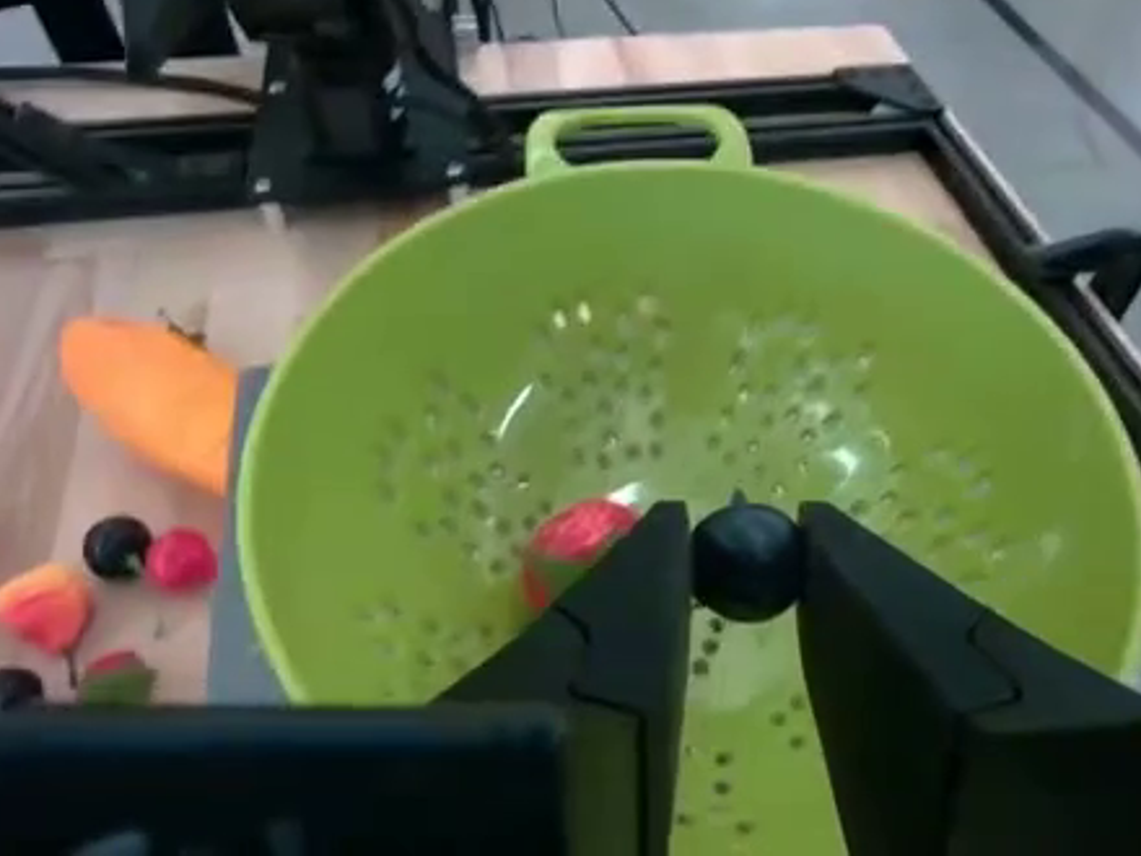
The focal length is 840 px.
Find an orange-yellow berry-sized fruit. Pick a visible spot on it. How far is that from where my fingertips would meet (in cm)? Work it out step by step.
Where the fingertips would meet: pixel (747, 536), depth ≈ 10.9 cm
Orange-yellow berry-sized fruit: pixel (45, 600), depth ≈ 31.1 cm
Forward = object depth − fingertip depth = 31.1 − 10.9 = 20.2 cm
Right of the fingertips ≈ -24.2 cm
Down from the fingertips ≈ 5.9 cm
Distance = √(forward² + right² + down²) = √(20.2² + (-24.2)² + 5.9²) = 32.1 cm
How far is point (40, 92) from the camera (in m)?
0.560
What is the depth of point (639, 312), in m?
0.215
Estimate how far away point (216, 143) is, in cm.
52.2
